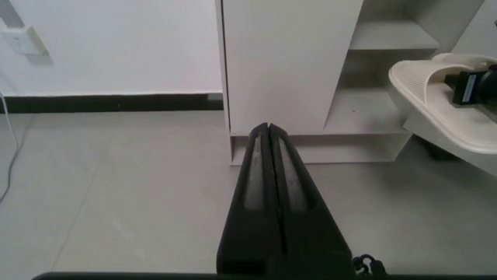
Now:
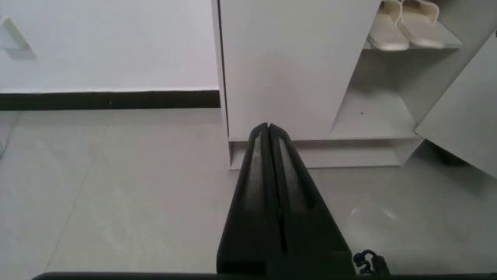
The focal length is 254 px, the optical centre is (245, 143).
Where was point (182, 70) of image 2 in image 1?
[186, 74]
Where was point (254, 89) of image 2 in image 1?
[253, 86]
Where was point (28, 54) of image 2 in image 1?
[46, 60]
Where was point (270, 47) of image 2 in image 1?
[267, 47]
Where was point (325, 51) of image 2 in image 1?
[315, 50]
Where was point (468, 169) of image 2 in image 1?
[456, 163]
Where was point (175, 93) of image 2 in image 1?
[179, 96]
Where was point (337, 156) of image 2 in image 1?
[332, 152]
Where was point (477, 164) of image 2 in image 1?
[460, 154]
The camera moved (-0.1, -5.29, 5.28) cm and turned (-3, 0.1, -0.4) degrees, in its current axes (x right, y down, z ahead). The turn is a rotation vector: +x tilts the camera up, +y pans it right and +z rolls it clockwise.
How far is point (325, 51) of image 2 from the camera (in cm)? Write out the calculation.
Same point in image 1: (315, 50)
Lens distortion: small
Corrected for the turn = (315, 50) rotated by (3, -0.1, 0.4) degrees = (317, 35)
Disparity in y = 35 - 51 = -16 px
Pixels from centre = 35 - 143 = -108 px
Depth = (focal length · move down - pixels from centre · move ahead) / disparity = (254 · (-5.29) - (-108) · 5.28) / (-16) = (-1343.66 - (-570.24)) / (-16) = -773.42 / (-16) = 48.3 cm
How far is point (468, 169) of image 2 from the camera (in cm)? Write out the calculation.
Same point in image 1: (456, 163)
Lens distortion: too large to triangulate
Depth by eye ≈ 81.5 cm
